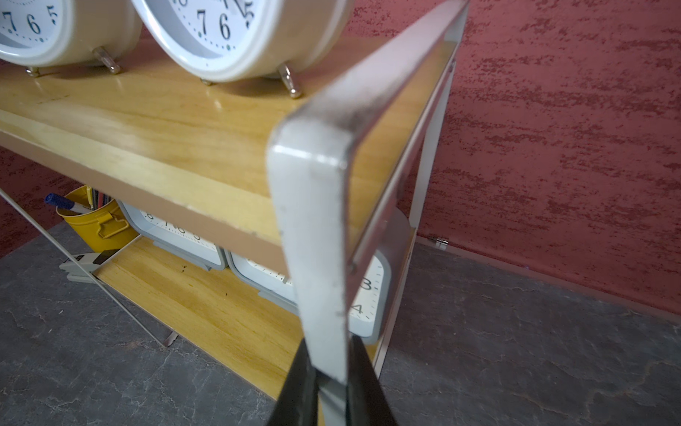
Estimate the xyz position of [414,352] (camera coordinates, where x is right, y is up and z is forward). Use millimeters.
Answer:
(101, -180, 354)

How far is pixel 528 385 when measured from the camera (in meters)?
0.329

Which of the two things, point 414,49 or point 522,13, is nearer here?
point 414,49

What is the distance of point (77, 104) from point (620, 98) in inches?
18.99

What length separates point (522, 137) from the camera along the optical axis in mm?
355

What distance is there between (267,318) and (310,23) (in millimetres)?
207

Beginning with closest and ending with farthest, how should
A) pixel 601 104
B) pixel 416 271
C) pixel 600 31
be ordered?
1. pixel 600 31
2. pixel 601 104
3. pixel 416 271

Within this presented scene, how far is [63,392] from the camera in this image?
314mm

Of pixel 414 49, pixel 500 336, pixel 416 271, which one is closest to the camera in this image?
pixel 414 49

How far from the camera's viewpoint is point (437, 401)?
315mm

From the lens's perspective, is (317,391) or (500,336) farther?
(500,336)

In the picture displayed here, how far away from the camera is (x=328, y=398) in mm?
79

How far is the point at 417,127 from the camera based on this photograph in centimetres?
8.7

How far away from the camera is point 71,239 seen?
0.501 meters

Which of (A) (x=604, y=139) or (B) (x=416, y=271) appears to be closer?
(A) (x=604, y=139)

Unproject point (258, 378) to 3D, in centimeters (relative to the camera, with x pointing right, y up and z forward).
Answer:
(-6.2, -11.7, 18.9)

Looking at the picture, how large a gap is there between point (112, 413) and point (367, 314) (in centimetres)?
35.8

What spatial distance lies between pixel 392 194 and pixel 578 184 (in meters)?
0.437

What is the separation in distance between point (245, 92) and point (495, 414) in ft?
1.329

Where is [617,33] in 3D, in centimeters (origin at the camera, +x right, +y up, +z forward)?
(28.4, 17.2, 26.7)

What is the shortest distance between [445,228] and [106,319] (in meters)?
0.599

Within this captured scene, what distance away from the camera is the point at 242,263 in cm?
23.5

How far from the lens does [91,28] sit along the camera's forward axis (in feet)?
0.406
